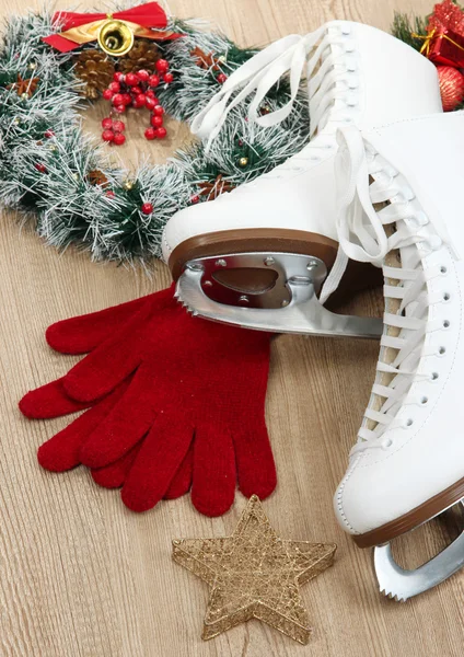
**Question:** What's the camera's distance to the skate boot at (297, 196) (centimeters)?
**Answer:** 84.5 cm

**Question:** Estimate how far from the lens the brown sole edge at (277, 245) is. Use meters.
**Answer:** 0.823 m

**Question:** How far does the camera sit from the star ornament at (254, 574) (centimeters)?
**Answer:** 82.9 cm

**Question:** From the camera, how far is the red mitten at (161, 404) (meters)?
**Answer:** 0.887 m

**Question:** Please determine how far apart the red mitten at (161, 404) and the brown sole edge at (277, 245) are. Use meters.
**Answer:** 0.153 m

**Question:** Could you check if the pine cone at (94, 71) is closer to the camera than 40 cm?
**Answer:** no

